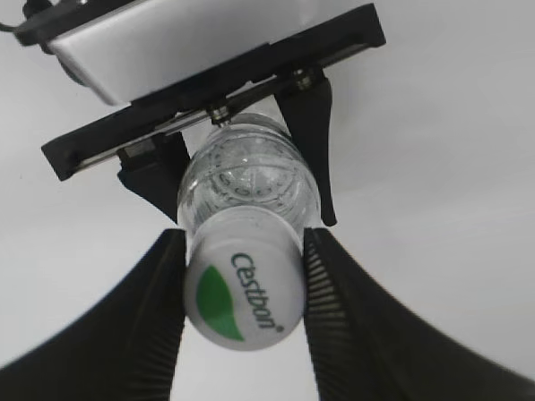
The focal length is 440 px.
Prompt: my fingertips and the cap located at (244, 294), less than 0.03 metres apart?
Response: Yes.

